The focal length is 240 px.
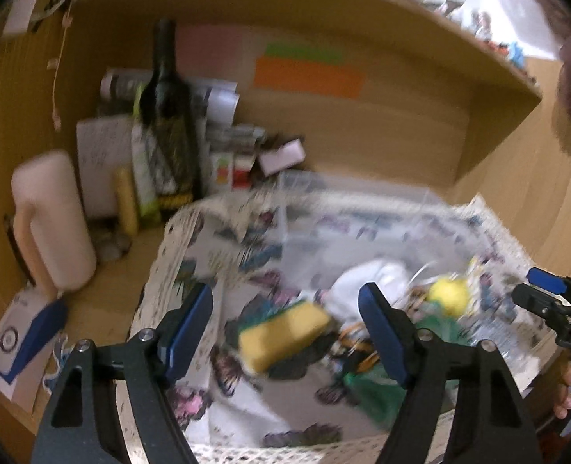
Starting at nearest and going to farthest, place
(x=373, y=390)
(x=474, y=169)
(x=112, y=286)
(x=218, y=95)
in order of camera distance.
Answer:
(x=373, y=390) → (x=112, y=286) → (x=218, y=95) → (x=474, y=169)

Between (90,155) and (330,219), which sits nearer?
(90,155)

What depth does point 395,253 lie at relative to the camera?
0.32 metres

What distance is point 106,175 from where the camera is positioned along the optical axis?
0.27 m

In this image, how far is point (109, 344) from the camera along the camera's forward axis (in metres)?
0.16

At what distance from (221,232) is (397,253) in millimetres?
251

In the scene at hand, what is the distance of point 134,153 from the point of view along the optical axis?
0.891 feet

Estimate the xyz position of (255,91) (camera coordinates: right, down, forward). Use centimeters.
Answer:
(-5.5, -25.8, 38.5)

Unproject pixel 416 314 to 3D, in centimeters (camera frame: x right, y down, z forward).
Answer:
(11.0, 7.1, 17.3)

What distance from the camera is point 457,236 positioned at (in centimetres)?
36.6

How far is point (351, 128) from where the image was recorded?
17.32 inches

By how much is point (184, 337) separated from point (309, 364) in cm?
13.0

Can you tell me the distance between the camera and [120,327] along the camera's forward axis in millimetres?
181

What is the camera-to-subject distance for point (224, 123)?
314 millimetres

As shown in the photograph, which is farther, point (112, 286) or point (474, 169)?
point (474, 169)

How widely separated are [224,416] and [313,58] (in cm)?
51.0

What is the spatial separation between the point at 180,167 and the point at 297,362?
0.807 feet

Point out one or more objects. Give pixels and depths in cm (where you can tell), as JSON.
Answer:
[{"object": "yellow sponge", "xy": [282, 333], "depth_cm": 16.1}, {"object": "yellow ball", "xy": [448, 294], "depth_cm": 18.2}, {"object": "pink cylinder", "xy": [52, 221]}, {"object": "white pouch", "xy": [371, 276]}, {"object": "butterfly cloth", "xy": [243, 393], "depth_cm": 14.1}, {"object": "dark wine bottle", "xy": [169, 108], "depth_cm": 22.6}]
